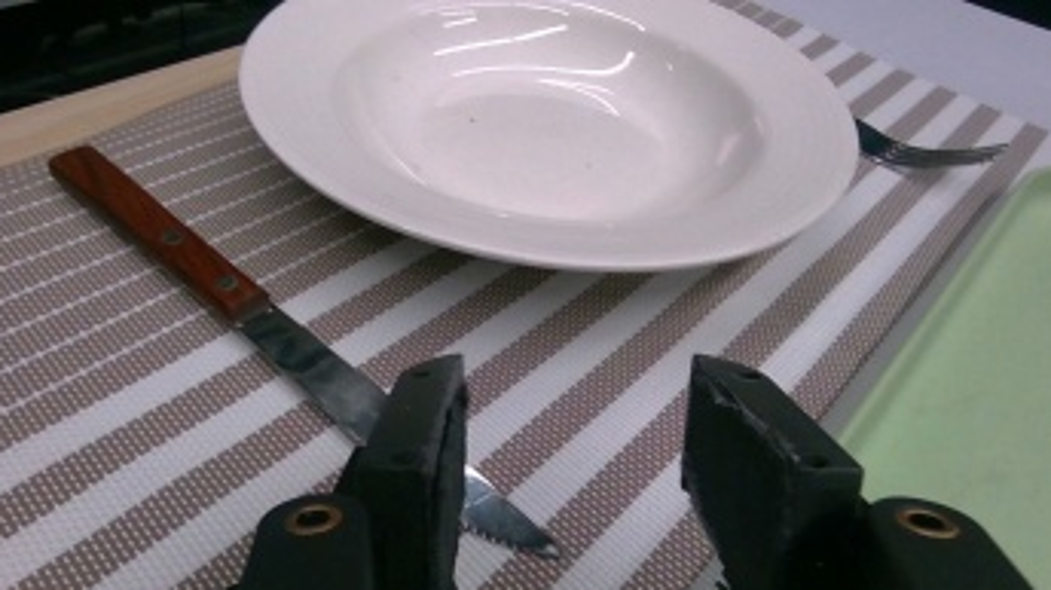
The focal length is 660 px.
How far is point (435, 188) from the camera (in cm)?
22.6
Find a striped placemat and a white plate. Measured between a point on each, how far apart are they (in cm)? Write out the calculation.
Striped placemat: at (93, 441), depth: about 16.0 cm
White plate: at (557, 132), depth: about 25.6 cm
Difference across the image: about 16.1 cm
Depth difference = 25.6 - 16.0 = 9.6 cm
Straight-line distance = sqrt(difference across the image^2 + depth difference^2) = sqrt(16.1^2 + 9.6^2) = 18.7 cm
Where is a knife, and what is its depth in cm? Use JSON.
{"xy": [346, 392], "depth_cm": 17.3}
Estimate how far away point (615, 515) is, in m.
0.161
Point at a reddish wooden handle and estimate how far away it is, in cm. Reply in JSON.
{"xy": [102, 188], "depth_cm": 21.1}
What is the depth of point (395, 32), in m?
0.259
